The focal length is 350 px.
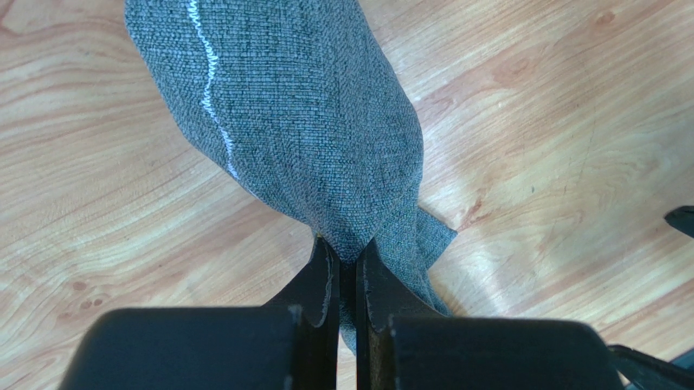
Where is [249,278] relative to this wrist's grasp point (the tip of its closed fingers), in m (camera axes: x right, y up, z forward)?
(-0.051, -0.022, 0.028)

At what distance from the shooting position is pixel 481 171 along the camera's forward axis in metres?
0.179

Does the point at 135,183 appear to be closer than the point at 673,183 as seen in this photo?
Yes

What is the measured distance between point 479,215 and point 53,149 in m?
0.198

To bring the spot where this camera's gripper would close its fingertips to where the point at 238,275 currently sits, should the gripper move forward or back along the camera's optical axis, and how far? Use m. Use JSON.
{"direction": "forward", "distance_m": 0.027}

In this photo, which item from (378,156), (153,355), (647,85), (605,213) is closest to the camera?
(153,355)

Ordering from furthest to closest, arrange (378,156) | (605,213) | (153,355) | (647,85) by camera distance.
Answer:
(605,213), (647,85), (378,156), (153,355)

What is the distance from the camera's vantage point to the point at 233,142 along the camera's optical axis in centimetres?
11.6

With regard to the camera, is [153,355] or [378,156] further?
[378,156]

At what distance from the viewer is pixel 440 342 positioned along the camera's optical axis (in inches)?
1.24

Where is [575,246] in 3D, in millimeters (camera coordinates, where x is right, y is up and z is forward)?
(133, -29, 208)

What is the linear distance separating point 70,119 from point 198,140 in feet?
0.204

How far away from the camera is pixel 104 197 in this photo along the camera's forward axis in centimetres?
15.2

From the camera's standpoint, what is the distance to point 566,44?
16.3 centimetres

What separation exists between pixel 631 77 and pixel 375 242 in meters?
0.161

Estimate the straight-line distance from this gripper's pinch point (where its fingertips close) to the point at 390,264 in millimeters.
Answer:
19

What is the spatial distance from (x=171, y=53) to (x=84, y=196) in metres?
0.085

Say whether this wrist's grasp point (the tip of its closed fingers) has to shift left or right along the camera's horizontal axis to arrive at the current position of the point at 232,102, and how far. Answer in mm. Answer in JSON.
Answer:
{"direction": "left", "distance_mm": 37}

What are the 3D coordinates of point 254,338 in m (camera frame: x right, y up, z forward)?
(-0.009, -0.013, 0.032)

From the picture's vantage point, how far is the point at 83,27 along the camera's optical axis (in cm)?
12.9

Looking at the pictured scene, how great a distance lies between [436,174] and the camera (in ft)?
0.576

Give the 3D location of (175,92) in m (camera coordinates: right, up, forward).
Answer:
(-0.057, 0.034, 0.113)

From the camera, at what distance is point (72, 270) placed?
160 millimetres

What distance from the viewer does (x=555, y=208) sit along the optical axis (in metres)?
0.196

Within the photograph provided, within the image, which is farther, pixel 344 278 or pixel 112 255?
pixel 112 255

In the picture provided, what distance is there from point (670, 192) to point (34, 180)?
12.86 inches

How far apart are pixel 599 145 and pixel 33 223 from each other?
0.902 ft
